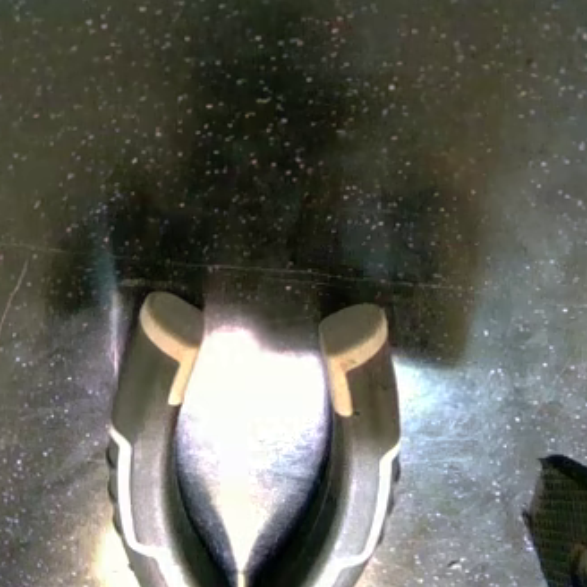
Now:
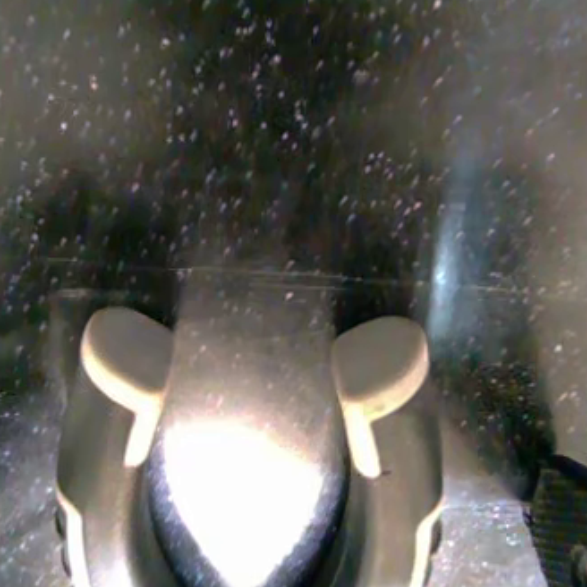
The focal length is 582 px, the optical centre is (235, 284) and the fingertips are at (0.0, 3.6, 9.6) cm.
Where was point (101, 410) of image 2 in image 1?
[154, 361]
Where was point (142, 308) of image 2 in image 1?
[180, 294]
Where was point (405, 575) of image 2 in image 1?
[372, 502]
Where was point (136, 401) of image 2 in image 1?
[180, 354]
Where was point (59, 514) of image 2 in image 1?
[111, 449]
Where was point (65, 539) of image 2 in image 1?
[115, 468]
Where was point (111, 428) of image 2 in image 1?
[161, 375]
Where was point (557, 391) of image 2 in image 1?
[487, 367]
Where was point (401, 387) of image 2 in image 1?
[368, 346]
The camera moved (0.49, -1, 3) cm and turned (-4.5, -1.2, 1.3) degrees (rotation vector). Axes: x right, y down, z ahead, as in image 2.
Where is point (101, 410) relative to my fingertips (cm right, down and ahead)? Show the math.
In image 1: (154, 361)
Lens distortion: small
Corrected for the turn = (154, 361) rotated by (4.5, 1.2, -1.3) degrees = (168, 316)
Shift in y = 316 - 410 = -94 px
Pixels from centre = 316 - 284 = 32 px
Depth = (focal length × move down - pixels from centre × move ahead) / shift = (582 × (-1) - 32 × 3) / (-94) = (-582 - 96) / (-94) = -678 / (-94) = 7.2 cm
Right of the camera = (x - centre x) × depth / focal length = (101 - 235) × 7.2 / 582 = -1.7 cm
Down from the camera = (y - centre y) × depth / focal length = (410 - 284) × 7.2 / 582 = 1.6 cm
Offset = (right, down, depth) - fingertips = (-1.7, 1.6, 7.2) - (0.0, 3.6, 9.6) = (-1.7, -2.0, -2.4) cm
Between the fingers? no
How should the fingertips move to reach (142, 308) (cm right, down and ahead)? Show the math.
In image 1: (180, 294)
Lens distortion: small
Corrected for the turn = (180, 294) rotated by (4.5, 1.2, -1.3) degrees = (192, 249)
Shift in y = 249 - 308 = -59 px
Pixels from centre = 249 - 284 = -35 px
Depth = (focal length × move down - pixels from centre × move ahead) / shift = (582 × (-1) - (-35) × 3) / (-59) = (-582 - (-105)) / (-59) = -477 / (-59) = 8.1 cm
Right of the camera = (x - centre x) × depth / focal length = (142 - 235) × 8.1 / 582 = -1.3 cm
Down from the camera = (y - centre y) × depth / focal length = (308 - 284) × 8.1 / 582 = 0.3 cm
Offset = (right, down, depth) - fingertips = (-1.3, 0.3, 8.1) - (0.0, 3.6, 9.6) = (-1.3, -3.3, -1.5) cm
Between the fingers? no
